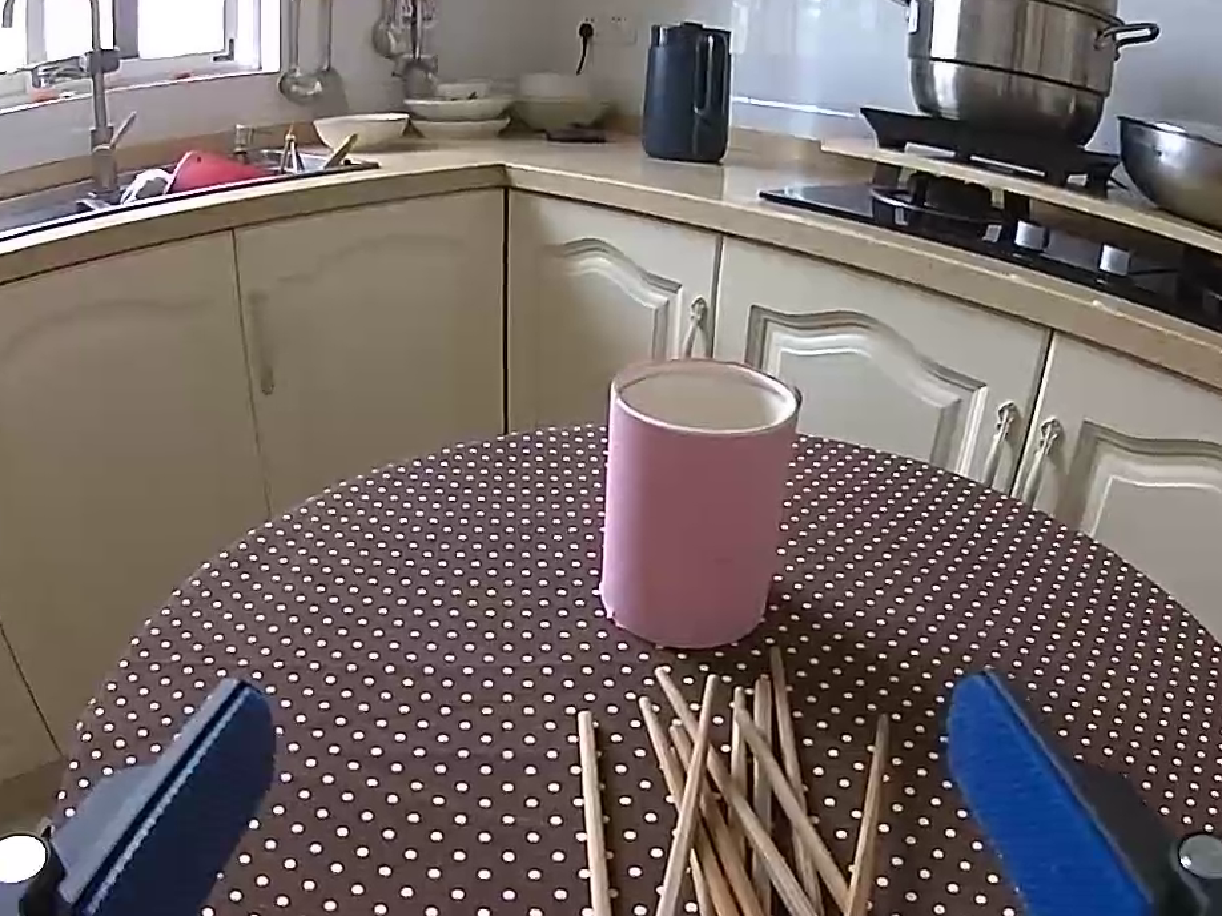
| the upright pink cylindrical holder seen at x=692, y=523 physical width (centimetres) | 8 |
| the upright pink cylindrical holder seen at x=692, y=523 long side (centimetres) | 14 |
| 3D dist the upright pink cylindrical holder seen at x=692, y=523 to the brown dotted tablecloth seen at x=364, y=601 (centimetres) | 17 |
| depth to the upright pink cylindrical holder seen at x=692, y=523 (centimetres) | 34 |
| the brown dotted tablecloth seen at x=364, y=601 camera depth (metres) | 0.39 |
